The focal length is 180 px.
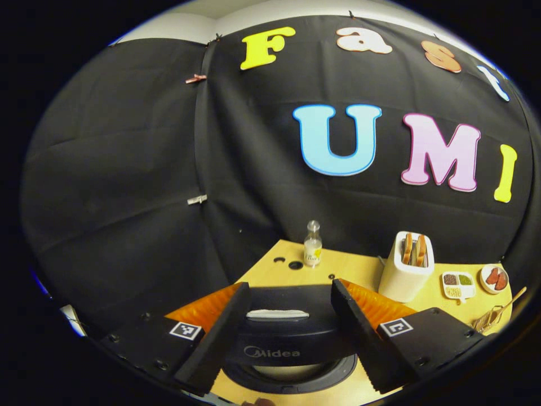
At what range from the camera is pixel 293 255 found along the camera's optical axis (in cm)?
69.1

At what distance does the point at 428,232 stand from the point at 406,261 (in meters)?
0.311

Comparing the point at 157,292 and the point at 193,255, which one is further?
the point at 193,255

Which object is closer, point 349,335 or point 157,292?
point 349,335

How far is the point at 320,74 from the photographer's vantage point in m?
0.514

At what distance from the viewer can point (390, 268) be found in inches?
15.56

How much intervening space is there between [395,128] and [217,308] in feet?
2.338

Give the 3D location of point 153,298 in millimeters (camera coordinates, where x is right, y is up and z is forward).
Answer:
(-575, -501, 601)

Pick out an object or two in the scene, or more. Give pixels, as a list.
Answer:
- black rice cooker (288,338)

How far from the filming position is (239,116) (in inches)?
28.74

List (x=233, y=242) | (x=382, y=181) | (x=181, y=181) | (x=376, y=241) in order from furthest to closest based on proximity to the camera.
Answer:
(x=233, y=242)
(x=181, y=181)
(x=376, y=241)
(x=382, y=181)

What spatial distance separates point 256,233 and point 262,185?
0.929 ft

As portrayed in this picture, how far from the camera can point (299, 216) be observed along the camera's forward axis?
2.481 feet

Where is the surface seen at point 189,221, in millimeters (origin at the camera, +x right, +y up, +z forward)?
(-410, -105, 841)

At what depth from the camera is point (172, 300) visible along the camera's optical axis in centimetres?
69.6

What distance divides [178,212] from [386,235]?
92.6 cm

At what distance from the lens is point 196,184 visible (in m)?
0.870

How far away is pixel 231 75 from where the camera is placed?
67.8 centimetres
